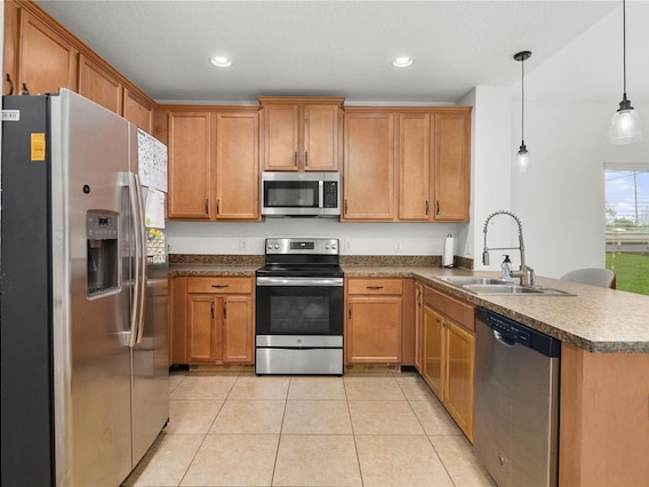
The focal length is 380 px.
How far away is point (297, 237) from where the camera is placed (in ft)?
12.7

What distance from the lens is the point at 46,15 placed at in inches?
80.6

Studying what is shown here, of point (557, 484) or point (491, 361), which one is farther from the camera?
point (491, 361)

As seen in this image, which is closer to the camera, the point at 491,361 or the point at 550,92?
the point at 491,361

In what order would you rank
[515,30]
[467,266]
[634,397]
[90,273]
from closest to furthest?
[634,397], [90,273], [515,30], [467,266]

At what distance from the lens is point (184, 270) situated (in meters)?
3.32

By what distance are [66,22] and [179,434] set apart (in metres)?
2.65

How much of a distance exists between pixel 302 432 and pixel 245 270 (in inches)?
58.9

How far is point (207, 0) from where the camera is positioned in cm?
215

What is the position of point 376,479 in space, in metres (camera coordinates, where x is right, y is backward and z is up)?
(0.26, -1.91, -1.18)

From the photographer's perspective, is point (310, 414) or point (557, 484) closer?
point (557, 484)

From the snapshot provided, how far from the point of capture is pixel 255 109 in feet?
11.5

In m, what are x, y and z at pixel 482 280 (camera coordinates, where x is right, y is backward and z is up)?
(1.20, -2.92, -0.28)

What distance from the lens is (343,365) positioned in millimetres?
3298

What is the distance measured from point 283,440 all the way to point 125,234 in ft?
4.85

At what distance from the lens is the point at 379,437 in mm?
2305

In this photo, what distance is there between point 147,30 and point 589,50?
3227 millimetres

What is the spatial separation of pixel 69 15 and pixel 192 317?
2.30m

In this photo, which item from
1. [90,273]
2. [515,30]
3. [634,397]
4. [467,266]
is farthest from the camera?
[467,266]

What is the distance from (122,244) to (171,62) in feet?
6.05

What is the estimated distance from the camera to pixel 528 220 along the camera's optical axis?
4013 millimetres

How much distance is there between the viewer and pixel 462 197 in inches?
140

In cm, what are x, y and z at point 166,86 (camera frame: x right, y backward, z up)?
(-141, -337, 140)
